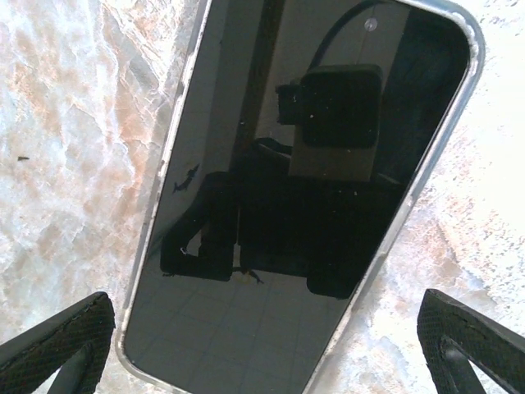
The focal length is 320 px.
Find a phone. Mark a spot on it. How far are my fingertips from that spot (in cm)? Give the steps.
Where the fingertips would meet: pixel (266, 309), depth ≈ 9.6 cm
Phone: pixel (307, 137), depth ≈ 10.2 cm
Forward = object depth − fingertip depth = 10.2 − 9.6 = 0.6 cm
Right of the fingertips ≈ 1.3 cm
Down from the fingertips ≈ -5.2 cm
Straight-line distance = √(forward² + right² + down²) = √(0.6² + 1.3² + (-5.2)²) = 5.4 cm
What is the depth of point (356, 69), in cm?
9.5
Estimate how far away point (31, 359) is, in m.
0.064
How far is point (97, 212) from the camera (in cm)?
12.1
